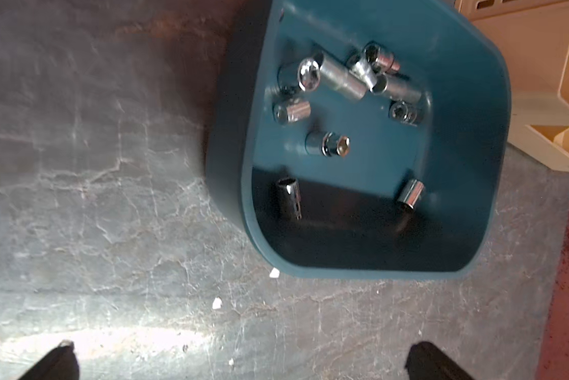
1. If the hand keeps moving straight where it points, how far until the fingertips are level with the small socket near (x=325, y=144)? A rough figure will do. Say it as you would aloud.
one hundred fifty-two millimetres
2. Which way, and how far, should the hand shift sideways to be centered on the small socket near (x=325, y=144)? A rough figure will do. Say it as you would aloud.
right: fifty-seven millimetres
